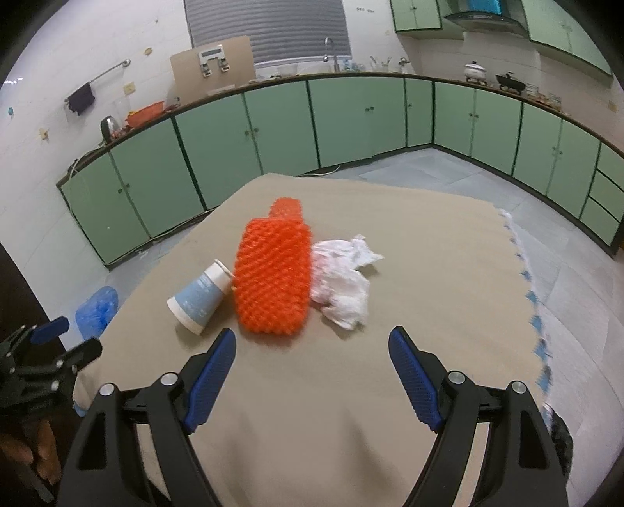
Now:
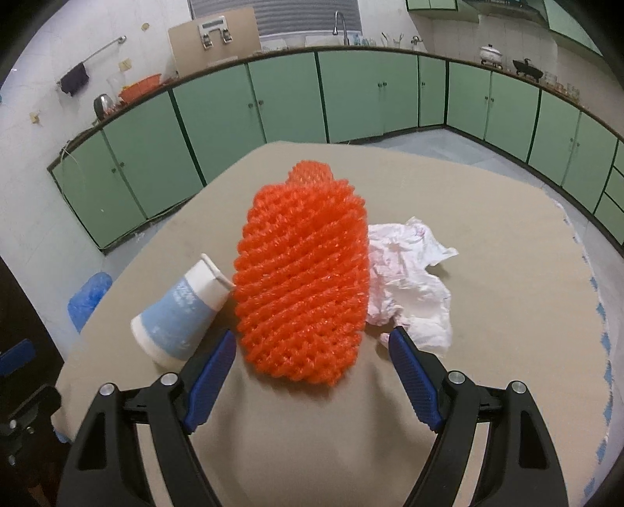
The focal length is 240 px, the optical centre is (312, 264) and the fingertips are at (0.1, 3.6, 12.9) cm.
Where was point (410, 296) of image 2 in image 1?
[339, 283]
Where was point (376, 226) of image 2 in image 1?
[325, 241]
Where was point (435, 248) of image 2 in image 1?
[367, 254]
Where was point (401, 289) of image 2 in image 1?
[332, 278]
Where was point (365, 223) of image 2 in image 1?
[309, 240]
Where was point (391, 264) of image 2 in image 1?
[331, 265]
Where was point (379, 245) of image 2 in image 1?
[325, 254]
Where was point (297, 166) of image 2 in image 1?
[276, 201]
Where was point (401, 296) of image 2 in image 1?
[333, 283]
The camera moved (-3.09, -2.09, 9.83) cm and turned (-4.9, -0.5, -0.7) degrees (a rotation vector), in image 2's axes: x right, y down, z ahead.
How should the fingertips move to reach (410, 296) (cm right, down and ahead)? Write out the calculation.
Match in image 1: (339, 283)
Lens distortion: too large to triangulate
Depth ≈ 13.5 cm
Right of the camera ≈ 6.0 cm
Down from the camera ≈ 1.9 cm
Offset = (right, down, depth) - fingertips = (6.0, 1.9, 13.5) - (0.1, 3.6, 12.9) = (5.9, -1.7, 0.6) cm
Between the fingers? no
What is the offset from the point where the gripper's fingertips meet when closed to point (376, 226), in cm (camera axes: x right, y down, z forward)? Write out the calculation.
Match in image 1: (325, 241)
Lens distortion: small
With the camera's turn undone = (325, 241) rotated by (4.9, 0.5, 0.7) degrees = (328, 220)
Parallax in x = 328 - 376 = -48 px
Pixels from centre = 328 - 312 = 16 px
Depth = (focal length * move right - pixels from centre * move ahead) / parallax = (240 * (-3.09) - 16 * 9.83) / (-48) = (-741.6 - 157.28) / (-48) = -898.88 / (-48) = 18.7 cm
Right of the camera ≈ 5.2 cm
Down from the camera ≈ -3.1 cm
Offset = (right, down, depth) - fingertips = (5.2, -3.1, 18.7) - (0.1, 3.6, 12.9) = (5.1, -6.7, 5.8) cm
Between the fingers? no
